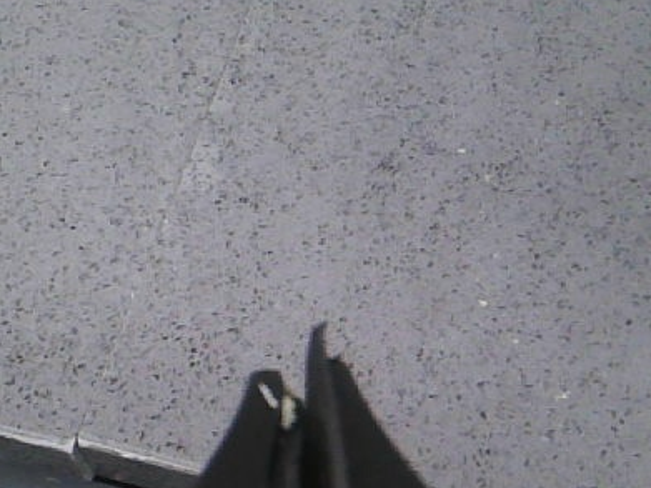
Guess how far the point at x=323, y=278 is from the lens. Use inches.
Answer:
It's roughly 12.7 inches from the lens.
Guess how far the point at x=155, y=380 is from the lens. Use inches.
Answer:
It's roughly 11.7 inches from the lens.
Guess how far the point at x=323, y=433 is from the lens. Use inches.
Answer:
It's roughly 3.7 inches from the lens.
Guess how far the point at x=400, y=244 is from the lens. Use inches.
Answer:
It's roughly 13.1 inches from the lens.
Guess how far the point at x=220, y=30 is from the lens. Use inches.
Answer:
It's roughly 15.2 inches from the lens.
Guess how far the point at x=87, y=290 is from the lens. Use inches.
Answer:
It's roughly 12.3 inches from the lens.
